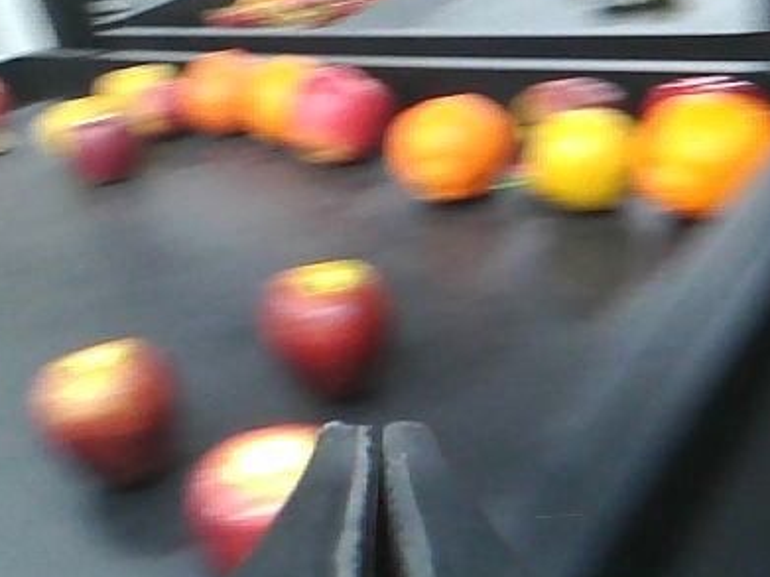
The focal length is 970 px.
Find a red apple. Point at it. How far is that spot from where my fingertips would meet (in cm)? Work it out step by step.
Where the fingertips would meet: pixel (374, 498), depth ≈ 12.0 cm
Red apple: pixel (105, 400), depth ≈ 52.8 cm
Ahead = object depth - fingertip depth = 52.8 - 12.0 = 40.8 cm
Right of the fingertips ≈ -14.5 cm
Down from the fingertips ≈ 4.8 cm
Straight-line distance = √(ahead² + right² + down²) = √(40.8² + (-14.5)² + 4.8²) = 43.6 cm
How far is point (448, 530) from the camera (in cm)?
9.0
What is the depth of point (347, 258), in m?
0.793
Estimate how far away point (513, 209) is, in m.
0.824
